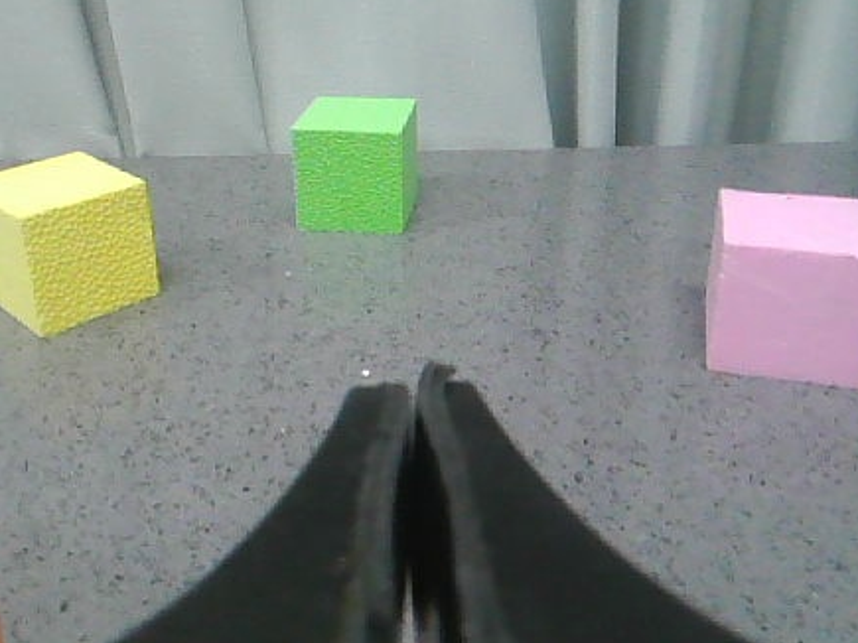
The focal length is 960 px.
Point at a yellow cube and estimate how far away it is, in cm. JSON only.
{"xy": [64, 239], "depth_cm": 42.8}
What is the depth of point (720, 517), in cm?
32.2
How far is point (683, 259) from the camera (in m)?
0.501
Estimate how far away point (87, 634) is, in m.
0.281
